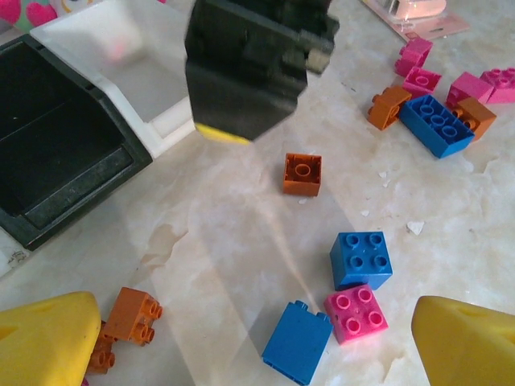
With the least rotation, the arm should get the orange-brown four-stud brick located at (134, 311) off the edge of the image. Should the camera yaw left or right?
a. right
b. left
a
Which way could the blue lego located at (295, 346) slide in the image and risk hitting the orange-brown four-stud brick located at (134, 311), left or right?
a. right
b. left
b
